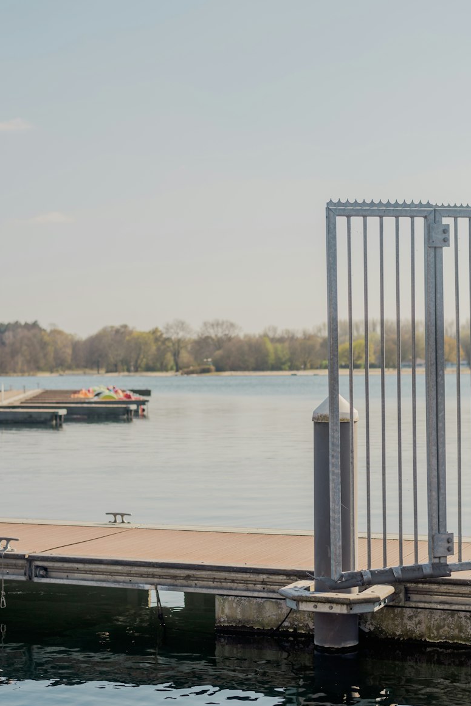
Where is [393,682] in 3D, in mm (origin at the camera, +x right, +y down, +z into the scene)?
(1270, 2649, 8274)

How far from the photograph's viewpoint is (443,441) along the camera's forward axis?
826 centimetres

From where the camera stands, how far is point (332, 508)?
8117 millimetres

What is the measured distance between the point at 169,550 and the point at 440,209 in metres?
4.53

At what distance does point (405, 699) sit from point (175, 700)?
1.79m

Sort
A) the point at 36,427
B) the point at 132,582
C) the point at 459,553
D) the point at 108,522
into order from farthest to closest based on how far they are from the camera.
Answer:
1. the point at 36,427
2. the point at 108,522
3. the point at 132,582
4. the point at 459,553

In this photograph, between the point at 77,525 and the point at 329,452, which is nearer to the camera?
the point at 329,452

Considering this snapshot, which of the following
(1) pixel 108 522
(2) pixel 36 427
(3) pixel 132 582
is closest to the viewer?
(3) pixel 132 582

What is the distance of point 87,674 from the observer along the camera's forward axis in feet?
29.1

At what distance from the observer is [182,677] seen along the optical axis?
8743mm

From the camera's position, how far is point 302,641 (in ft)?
30.4

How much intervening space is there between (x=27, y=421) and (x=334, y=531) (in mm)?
53262

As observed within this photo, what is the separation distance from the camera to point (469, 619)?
879 centimetres

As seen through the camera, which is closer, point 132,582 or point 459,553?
point 459,553

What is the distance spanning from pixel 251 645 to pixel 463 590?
199 centimetres

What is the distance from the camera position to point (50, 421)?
5864 cm

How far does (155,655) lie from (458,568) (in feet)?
9.90

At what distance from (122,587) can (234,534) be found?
6.62ft

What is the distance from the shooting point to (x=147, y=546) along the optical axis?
10.7 m

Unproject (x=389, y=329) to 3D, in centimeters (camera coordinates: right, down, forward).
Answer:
(149, -23, 1000)

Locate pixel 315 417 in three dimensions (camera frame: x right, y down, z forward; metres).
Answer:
(0.66, 0.53, 8.45)

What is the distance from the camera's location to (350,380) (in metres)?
8.05

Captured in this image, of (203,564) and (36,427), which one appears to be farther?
(36,427)
